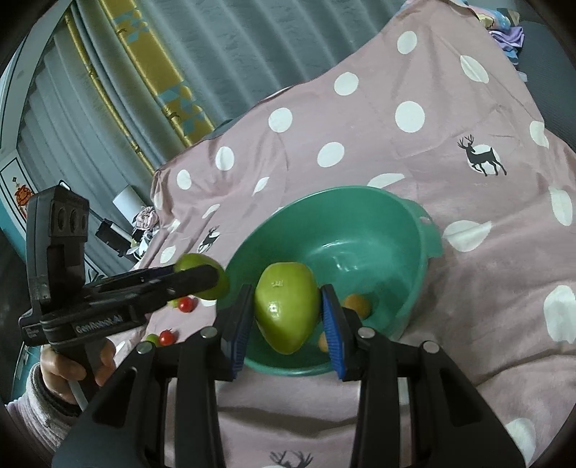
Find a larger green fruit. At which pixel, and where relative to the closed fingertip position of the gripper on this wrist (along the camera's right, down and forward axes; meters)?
(288,310), offset (-0.002, -0.002, -0.031)

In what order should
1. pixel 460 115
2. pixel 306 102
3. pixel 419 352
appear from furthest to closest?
pixel 306 102 > pixel 460 115 > pixel 419 352

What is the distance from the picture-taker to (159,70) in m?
0.728

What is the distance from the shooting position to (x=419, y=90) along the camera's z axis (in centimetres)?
31.9

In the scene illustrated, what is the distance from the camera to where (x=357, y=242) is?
10.27 inches

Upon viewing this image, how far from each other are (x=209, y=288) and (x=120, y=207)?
136.5 centimetres

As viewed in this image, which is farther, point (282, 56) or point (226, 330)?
point (282, 56)

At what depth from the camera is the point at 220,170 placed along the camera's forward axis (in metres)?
0.622

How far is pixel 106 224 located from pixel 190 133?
35.82 inches

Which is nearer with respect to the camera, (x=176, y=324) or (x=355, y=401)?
(x=355, y=401)

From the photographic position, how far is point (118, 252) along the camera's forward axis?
1.233 meters

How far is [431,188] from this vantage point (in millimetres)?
273

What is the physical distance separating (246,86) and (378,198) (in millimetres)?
925

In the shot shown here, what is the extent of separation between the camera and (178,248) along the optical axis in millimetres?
559

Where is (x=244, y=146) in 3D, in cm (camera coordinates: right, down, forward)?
(-12.6, -25.1, 57.9)

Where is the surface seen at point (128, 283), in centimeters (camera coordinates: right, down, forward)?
(-14.4, 4.2, 15.5)

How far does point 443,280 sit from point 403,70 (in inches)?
17.30

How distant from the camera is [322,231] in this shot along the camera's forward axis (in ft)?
0.925
